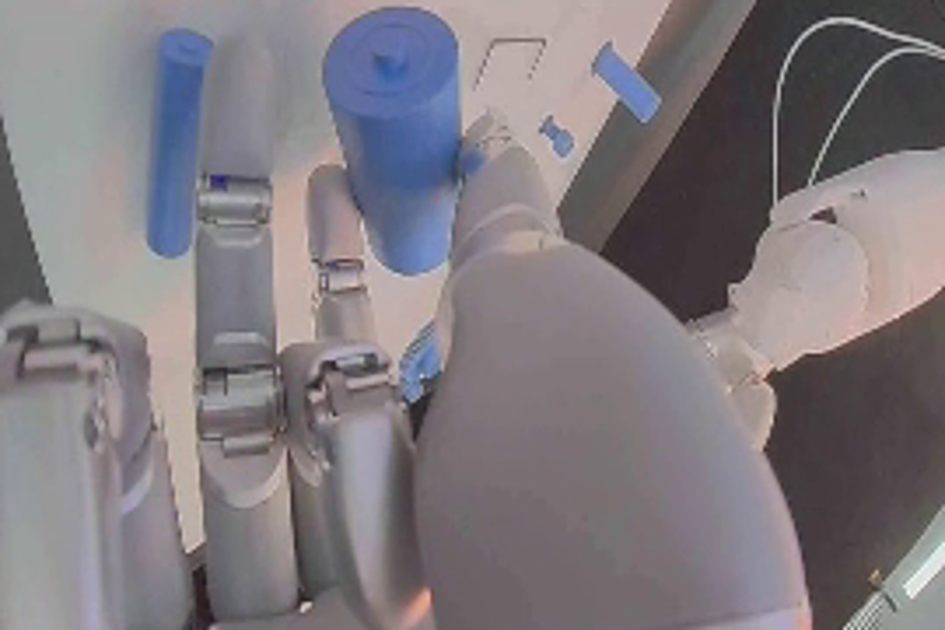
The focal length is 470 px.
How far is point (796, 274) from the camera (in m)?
0.317
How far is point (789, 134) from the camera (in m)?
0.601
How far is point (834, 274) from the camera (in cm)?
29.8
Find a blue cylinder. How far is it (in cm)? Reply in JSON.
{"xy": [180, 61], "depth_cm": 9.0}
